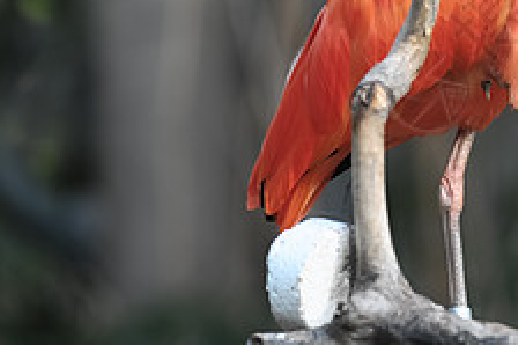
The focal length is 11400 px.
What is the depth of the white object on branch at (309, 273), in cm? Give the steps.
Endpoints: (309, 218), (309, 329)
Physical span ≈ 7.5 cm
Span in pixels = 329 - 218 = 111 px
Distance from the camera = focal length · physical span / span in pixels = 11400 · 7.5 / 111 = 770.3 cm
